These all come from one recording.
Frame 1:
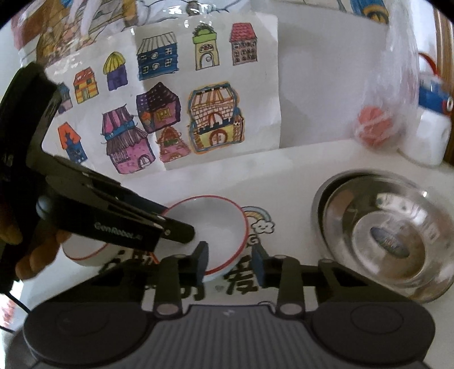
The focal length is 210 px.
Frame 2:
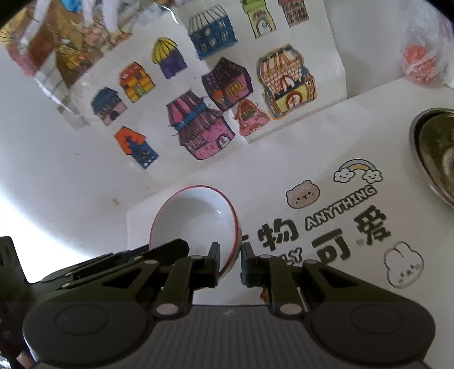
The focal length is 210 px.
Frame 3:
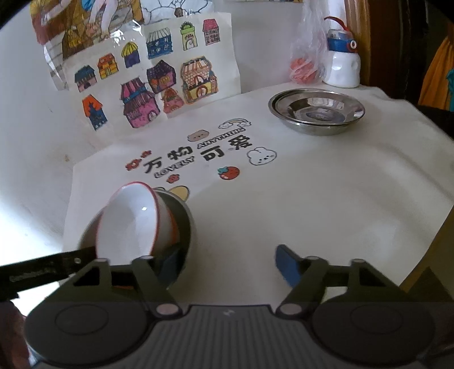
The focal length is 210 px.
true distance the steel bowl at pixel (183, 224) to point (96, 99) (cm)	38.1
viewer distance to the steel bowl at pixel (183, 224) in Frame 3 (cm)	16.5
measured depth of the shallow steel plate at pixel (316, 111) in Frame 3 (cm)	34.2
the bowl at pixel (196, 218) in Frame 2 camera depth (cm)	18.4
